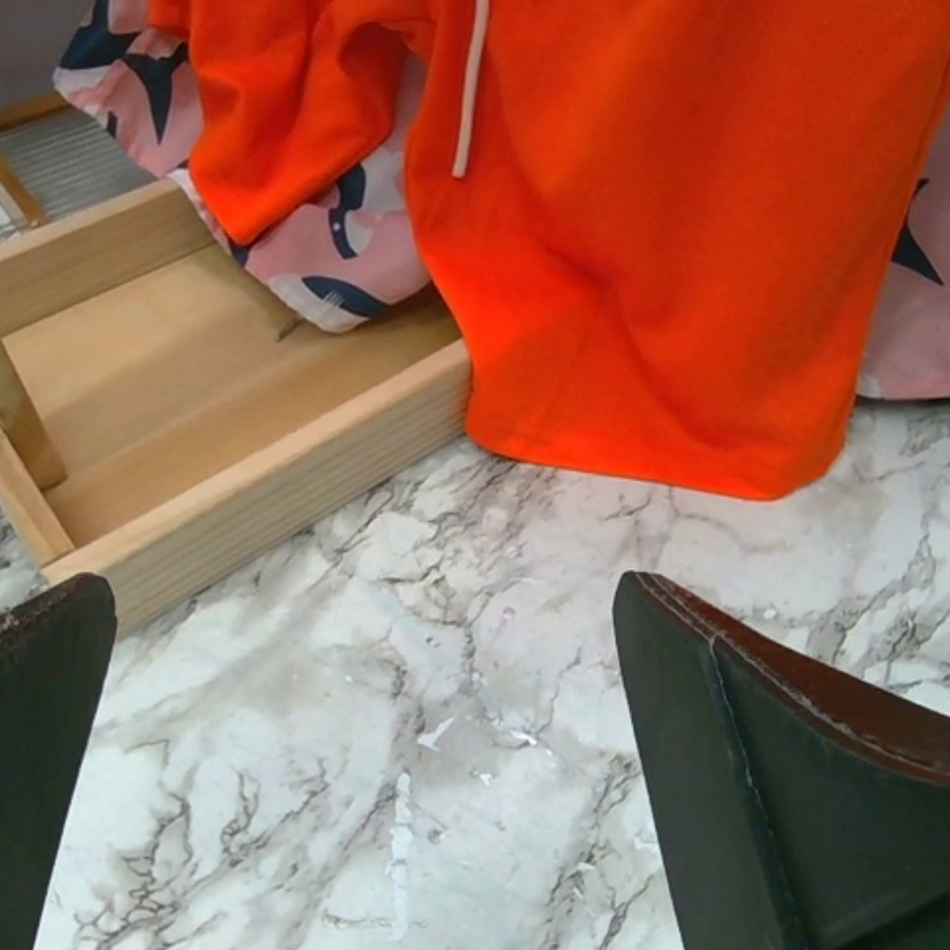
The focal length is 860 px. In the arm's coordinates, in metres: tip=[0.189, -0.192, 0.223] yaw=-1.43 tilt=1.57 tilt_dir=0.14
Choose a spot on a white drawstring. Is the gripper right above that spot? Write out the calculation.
White drawstring: pixel (468, 88)
Where the gripper would land: (400, 909)
Gap right in the image ≈ 0.037 m
Gap up in the image ≈ 0.341 m
Image right, in the arm's axes = (cos(yaw), sin(yaw)) = (cos(-1.43), sin(-1.43)) = (0.140, -0.990)
Image up, in the arm's axes = (-sin(yaw), cos(yaw)) = (0.990, 0.140)
Move = gap right × image right + gap up × image up = 0.037 × (0.140, -0.990) + 0.341 × (0.990, 0.140) = (0.343, 0.011) m
Goal = tip + move = (0.189, -0.192) + (0.343, 0.011) = (0.532, -0.181) m
Distance to move = √(0.343² + 0.011²) = 0.343 m
Lined up (within 0.02 m)? 0.343 ≥ 0.02, so no
